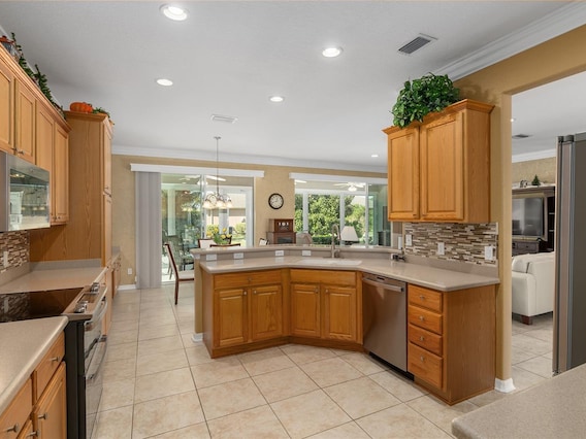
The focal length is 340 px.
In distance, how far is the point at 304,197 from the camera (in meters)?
8.83

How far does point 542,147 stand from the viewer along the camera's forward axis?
6644 mm

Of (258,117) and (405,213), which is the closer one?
(405,213)

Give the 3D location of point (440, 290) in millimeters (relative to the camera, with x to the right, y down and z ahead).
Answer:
(1088, 521, 2506)

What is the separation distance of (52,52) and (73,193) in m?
1.26

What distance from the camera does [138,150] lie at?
21.9 ft

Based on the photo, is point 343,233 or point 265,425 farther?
point 343,233

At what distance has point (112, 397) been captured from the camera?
2.75m

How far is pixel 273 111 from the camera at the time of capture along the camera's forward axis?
447 centimetres

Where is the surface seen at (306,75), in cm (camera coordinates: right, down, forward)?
(14, -138, 331)

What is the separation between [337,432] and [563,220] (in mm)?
2102

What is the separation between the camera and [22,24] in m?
2.46

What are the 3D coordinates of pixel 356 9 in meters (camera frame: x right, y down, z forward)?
(0.41, -1.36, 2.22)

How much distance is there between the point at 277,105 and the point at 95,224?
2.39 m

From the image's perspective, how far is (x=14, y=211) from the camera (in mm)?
1897

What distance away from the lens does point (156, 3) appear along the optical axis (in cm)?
220

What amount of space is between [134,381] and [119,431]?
728 millimetres

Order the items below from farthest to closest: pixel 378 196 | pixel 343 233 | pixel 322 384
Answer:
pixel 378 196
pixel 343 233
pixel 322 384

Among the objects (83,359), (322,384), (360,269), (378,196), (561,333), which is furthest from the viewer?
(378,196)

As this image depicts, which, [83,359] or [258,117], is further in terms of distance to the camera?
[258,117]

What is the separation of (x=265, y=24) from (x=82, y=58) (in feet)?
5.46

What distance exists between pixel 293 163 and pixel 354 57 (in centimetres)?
523

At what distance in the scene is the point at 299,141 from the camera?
20.3 feet
